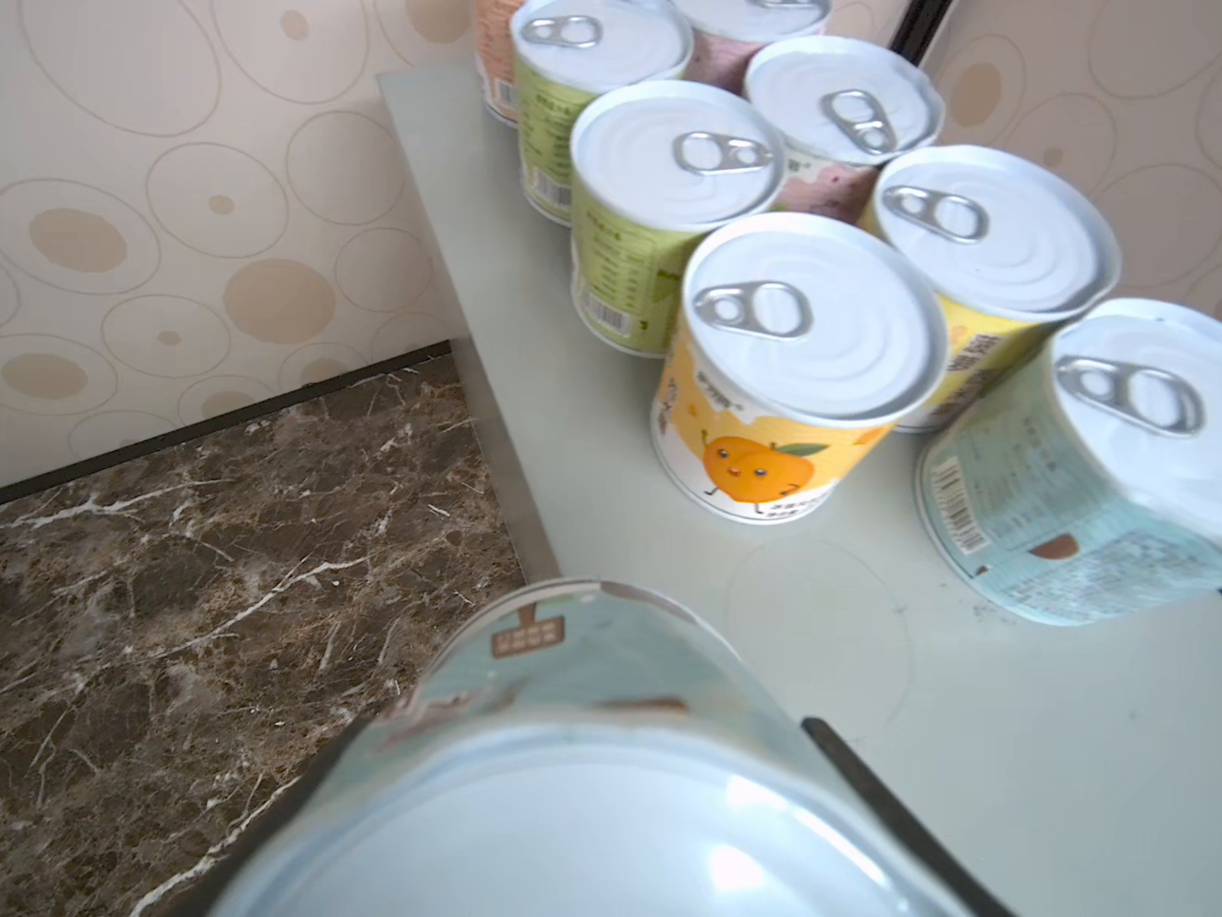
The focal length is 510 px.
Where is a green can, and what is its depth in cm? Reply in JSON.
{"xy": [588, 46], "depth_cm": 20.6}
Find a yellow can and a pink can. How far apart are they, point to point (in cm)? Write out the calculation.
Yellow can: pixel (1000, 234), depth ≈ 16.6 cm
Pink can: pixel (853, 106), depth ≈ 19.4 cm
Offset across the image ≈ 6.6 cm
Depth offset = 19.4 - 16.6 = 2.8 cm
Straight-line distance = √(offset across the image² + depth offset²) = √(6.6² + 2.8²) = 7.2 cm
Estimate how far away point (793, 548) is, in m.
0.179
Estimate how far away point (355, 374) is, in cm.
64.3
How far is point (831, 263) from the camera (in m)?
0.157
